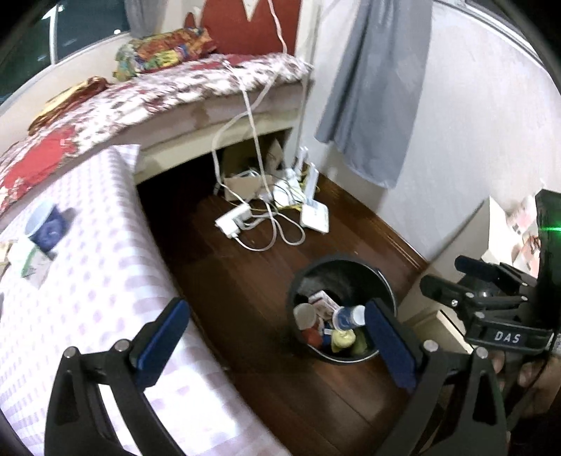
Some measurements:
- Between saying the black round trash bin at 381,281 is on the photo's right and saying it is on the photo's left, which is accurate, the second or the first?
= the first
- In which direction, right or left, would the black round trash bin at 381,281 travel across the frame if it were taken away from the middle?
= right
